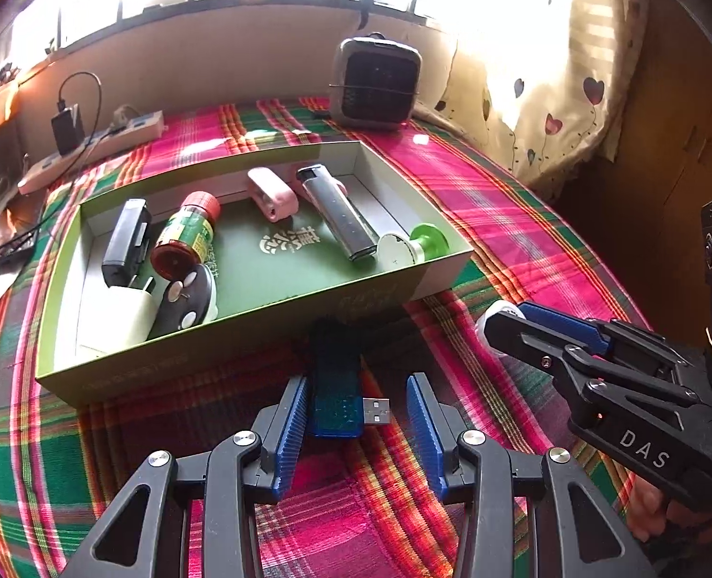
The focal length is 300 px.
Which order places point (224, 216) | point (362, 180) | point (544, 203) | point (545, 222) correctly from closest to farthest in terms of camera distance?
point (224, 216)
point (362, 180)
point (545, 222)
point (544, 203)

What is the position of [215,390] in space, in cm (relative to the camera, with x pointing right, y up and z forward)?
(-6.5, -4.6, 12.1)

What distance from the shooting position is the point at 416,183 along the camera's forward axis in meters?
0.28

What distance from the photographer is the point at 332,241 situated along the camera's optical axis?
0.20 meters

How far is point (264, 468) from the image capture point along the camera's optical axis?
6.7cm

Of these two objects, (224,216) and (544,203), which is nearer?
(224,216)

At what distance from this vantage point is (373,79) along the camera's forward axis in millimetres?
311

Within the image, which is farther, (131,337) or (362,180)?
(362,180)

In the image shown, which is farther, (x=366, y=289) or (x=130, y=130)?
(x=130, y=130)

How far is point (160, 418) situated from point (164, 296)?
0.07 meters

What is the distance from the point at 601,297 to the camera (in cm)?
22.2

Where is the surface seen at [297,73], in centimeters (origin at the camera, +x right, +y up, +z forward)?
(-10.6, 40.1, 43.2)

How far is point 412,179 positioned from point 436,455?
0.27 metres

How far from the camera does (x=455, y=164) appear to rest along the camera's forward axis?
34.2 cm

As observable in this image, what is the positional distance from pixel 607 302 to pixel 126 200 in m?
0.44

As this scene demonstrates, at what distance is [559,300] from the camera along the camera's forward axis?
0.666 ft

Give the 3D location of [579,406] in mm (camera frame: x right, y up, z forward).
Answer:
(73, -37, 70)

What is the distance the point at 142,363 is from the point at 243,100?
20.16 inches

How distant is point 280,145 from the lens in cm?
29.6

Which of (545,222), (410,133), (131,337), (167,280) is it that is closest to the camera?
(131,337)

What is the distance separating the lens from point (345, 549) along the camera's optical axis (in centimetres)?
8.4

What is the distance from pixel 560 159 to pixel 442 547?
677 mm

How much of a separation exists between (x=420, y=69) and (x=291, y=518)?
0.46m
